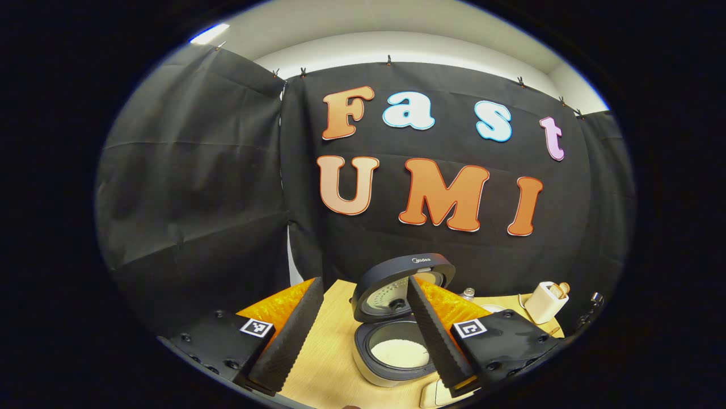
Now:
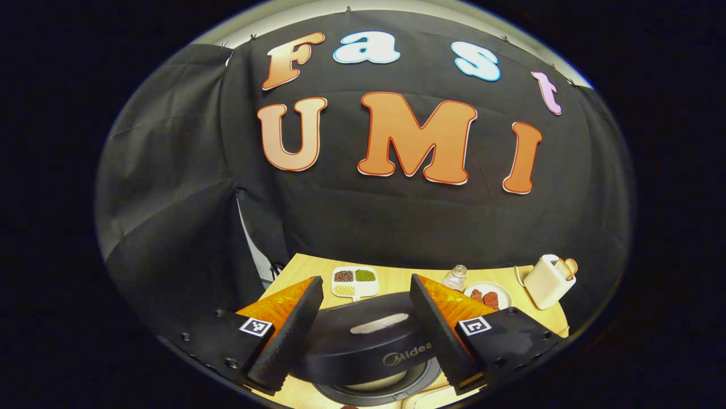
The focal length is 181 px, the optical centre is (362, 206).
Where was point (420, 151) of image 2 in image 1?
[445, 207]
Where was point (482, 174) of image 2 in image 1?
[491, 222]
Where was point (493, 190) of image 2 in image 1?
[500, 234]
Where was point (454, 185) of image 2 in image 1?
[469, 232]
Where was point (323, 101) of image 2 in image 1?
[376, 161]
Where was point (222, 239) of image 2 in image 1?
[269, 260]
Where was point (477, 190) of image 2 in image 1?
[486, 234]
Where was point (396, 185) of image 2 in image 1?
[425, 231]
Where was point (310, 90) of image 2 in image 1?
[365, 148]
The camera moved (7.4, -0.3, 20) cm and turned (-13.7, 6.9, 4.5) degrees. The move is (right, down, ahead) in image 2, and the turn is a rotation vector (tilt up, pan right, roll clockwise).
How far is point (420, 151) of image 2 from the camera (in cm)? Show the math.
Same point in image 1: (445, 207)
Lens distortion: too large to triangulate
Depth ≈ 52.1 cm
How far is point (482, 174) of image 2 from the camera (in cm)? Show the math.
Same point in image 1: (491, 222)
Lens distortion: too large to triangulate
Depth ≈ 51.2 cm
